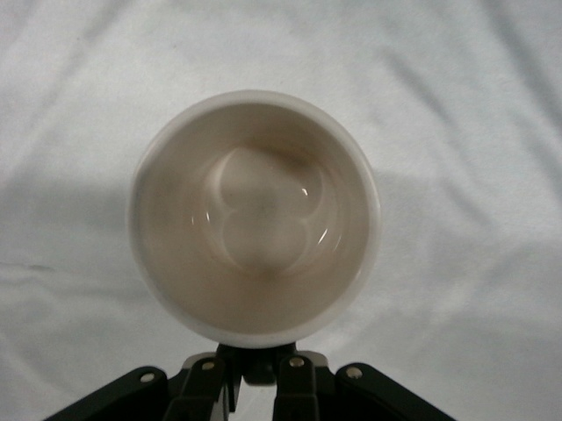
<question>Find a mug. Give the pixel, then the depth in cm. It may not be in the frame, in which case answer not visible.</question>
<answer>[254, 219], 19.8 cm</answer>
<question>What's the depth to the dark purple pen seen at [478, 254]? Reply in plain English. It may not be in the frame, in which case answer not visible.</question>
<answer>not visible</answer>
